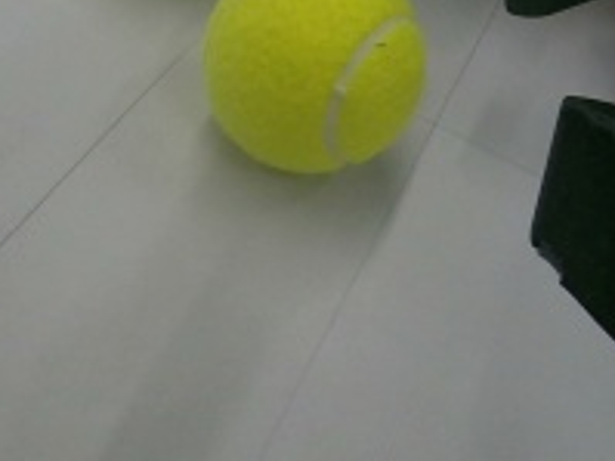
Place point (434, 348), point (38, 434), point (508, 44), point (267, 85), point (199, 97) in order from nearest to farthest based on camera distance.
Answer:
point (38, 434) < point (267, 85) < point (434, 348) < point (199, 97) < point (508, 44)

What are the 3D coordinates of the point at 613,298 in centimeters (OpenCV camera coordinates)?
(3.8, 0.8, 9.2)

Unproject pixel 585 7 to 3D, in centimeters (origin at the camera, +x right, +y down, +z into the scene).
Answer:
(12.4, -10.1, 31.8)

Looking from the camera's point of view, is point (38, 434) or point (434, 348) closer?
point (38, 434)

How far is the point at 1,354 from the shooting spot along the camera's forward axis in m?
0.165

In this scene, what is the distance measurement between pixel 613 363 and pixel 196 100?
15.4cm

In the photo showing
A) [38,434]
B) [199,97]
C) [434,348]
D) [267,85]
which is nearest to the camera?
[38,434]

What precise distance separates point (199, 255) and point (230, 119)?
4.1 centimetres

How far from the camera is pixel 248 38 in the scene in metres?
0.178

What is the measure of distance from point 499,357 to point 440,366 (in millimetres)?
19

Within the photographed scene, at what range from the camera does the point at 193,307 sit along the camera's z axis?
18.7 centimetres

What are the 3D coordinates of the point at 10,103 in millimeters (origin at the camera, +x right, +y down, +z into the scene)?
(-98, -42, 209)

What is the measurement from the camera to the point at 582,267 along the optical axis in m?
0.097

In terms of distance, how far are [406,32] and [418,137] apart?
0.064 meters

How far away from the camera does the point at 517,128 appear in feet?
0.860

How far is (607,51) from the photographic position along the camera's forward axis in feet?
0.997

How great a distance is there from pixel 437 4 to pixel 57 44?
163 millimetres

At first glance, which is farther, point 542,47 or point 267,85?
point 542,47

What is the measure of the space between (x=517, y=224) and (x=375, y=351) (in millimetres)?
74

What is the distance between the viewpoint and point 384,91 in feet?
0.604

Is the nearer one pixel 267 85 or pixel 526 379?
pixel 267 85

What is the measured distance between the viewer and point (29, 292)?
17.6cm

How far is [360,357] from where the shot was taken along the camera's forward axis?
0.193 m
